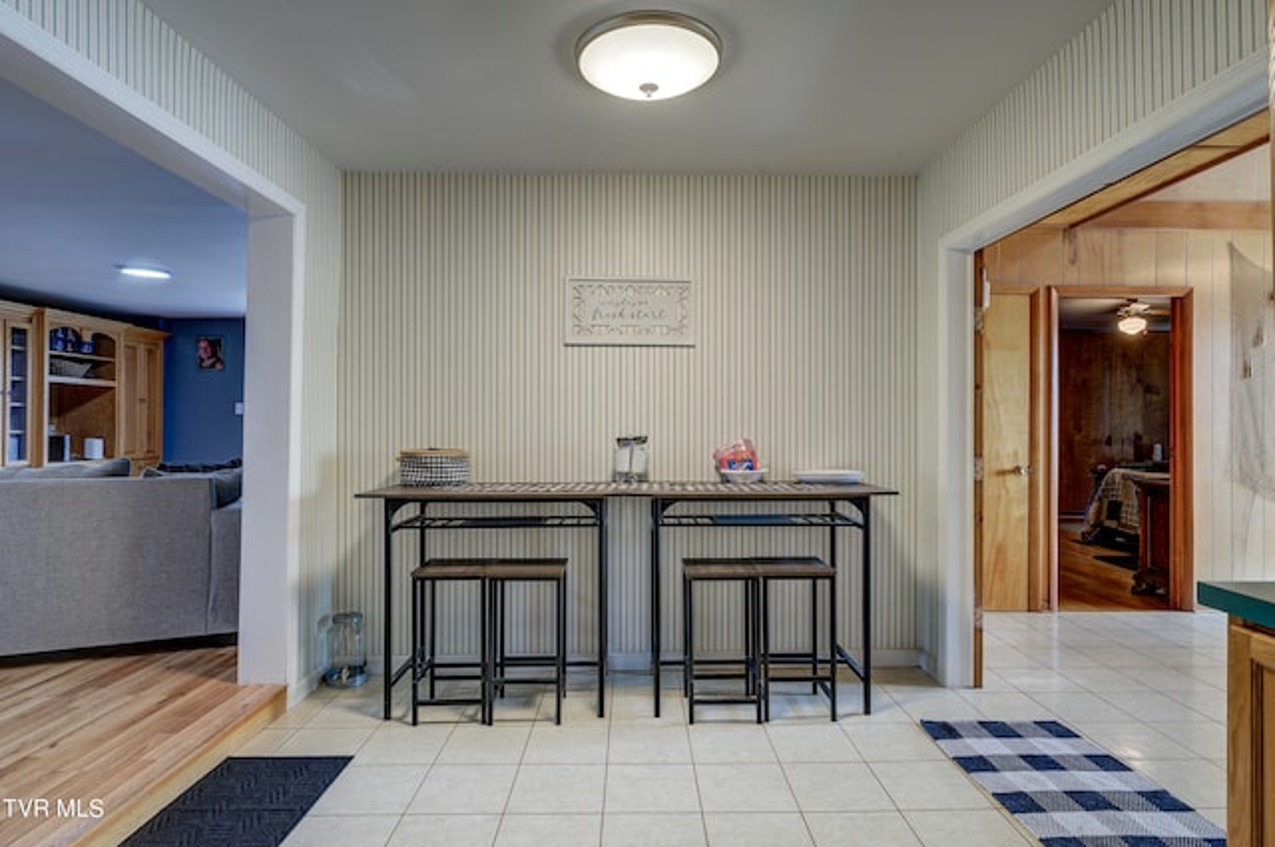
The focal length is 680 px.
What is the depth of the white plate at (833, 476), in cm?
316.0
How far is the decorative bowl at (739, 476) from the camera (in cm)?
321.1
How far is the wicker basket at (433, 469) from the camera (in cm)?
306.2
